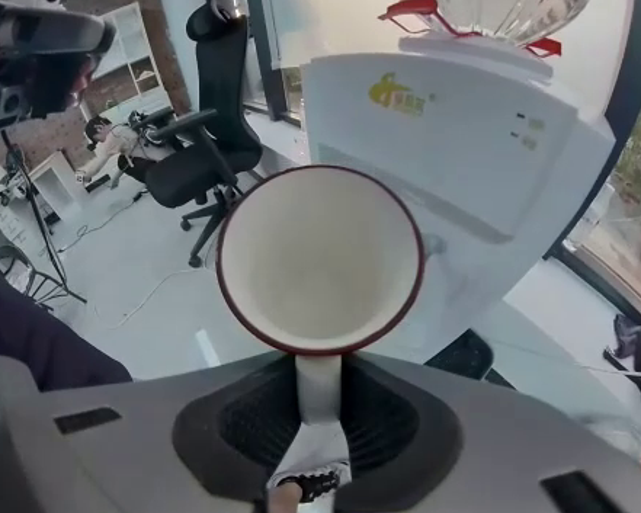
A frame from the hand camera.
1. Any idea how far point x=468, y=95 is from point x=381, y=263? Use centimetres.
12.8
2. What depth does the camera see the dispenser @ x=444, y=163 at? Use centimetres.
15.0
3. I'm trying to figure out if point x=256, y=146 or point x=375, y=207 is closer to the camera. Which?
point x=375, y=207
